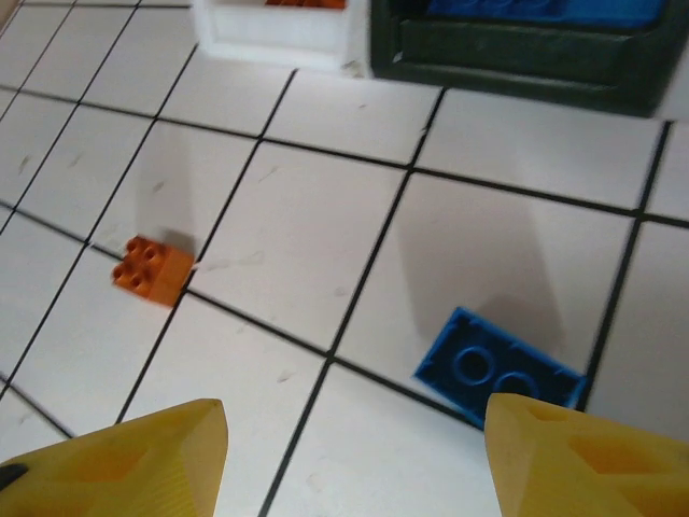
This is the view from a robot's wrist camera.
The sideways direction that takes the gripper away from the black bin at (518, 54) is left.
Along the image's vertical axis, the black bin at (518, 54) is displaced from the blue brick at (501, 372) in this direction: up.
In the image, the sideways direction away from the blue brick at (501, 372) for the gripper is left.
